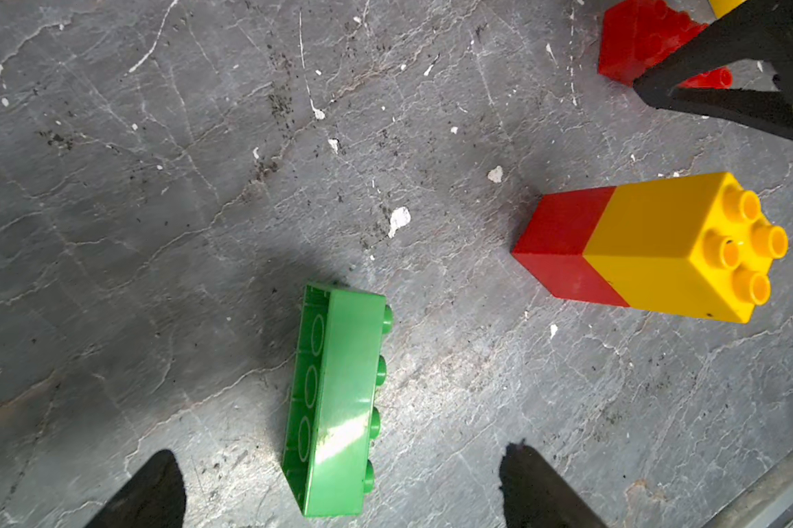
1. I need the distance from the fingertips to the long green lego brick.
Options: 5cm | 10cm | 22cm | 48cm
5cm
